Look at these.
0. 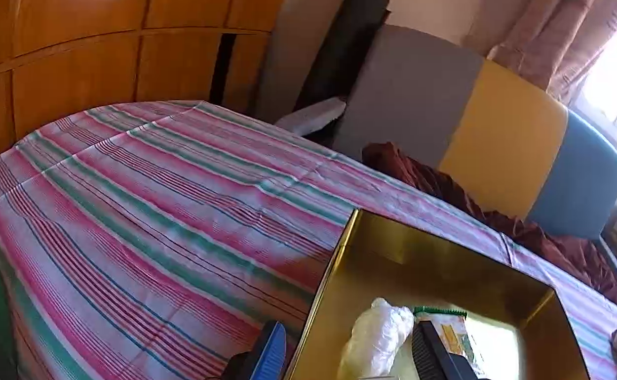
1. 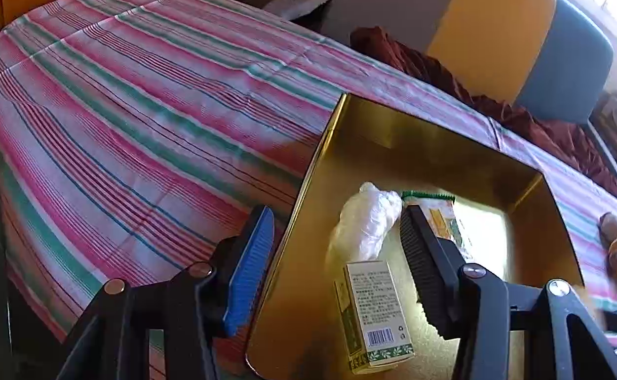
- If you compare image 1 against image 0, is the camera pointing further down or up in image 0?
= up
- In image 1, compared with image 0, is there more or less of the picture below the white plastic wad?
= more
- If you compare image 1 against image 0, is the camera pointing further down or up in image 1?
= down
